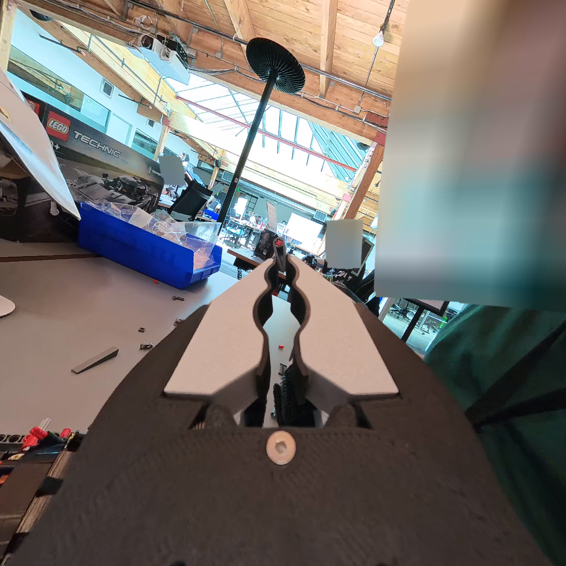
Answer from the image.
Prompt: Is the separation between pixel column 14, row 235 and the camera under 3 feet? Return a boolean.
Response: true

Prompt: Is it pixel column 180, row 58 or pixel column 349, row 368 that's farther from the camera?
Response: pixel column 180, row 58

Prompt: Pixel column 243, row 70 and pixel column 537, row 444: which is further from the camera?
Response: pixel column 243, row 70

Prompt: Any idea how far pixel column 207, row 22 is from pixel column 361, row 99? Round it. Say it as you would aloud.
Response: nine feet

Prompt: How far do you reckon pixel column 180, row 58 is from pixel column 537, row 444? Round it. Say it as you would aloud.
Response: eighteen feet

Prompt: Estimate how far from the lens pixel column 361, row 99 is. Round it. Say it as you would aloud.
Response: twelve feet

